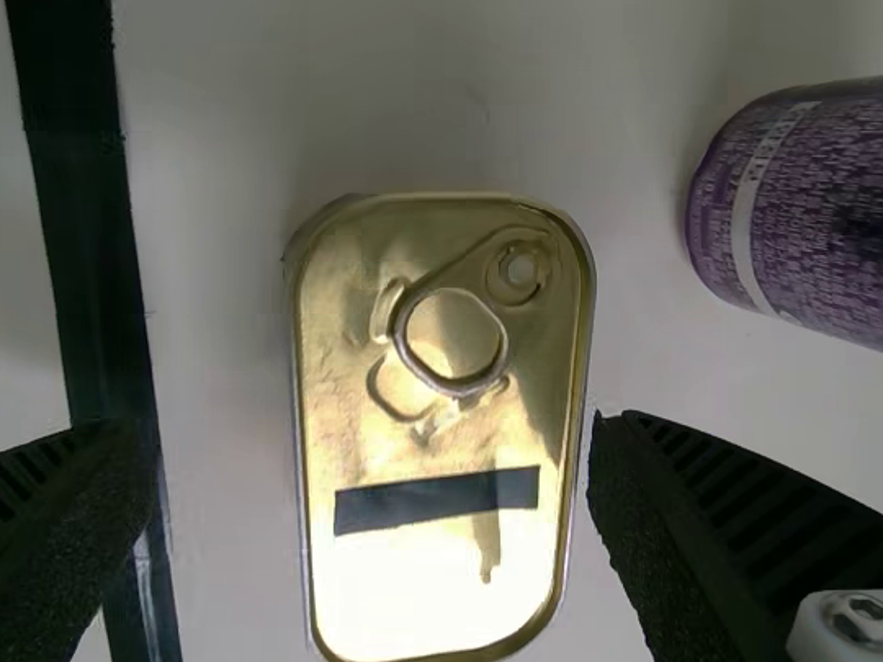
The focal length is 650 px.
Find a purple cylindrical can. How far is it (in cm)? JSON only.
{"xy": [829, 214], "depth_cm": 12.4}
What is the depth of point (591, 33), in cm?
14.9
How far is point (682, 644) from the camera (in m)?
0.079
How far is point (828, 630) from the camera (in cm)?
6.0
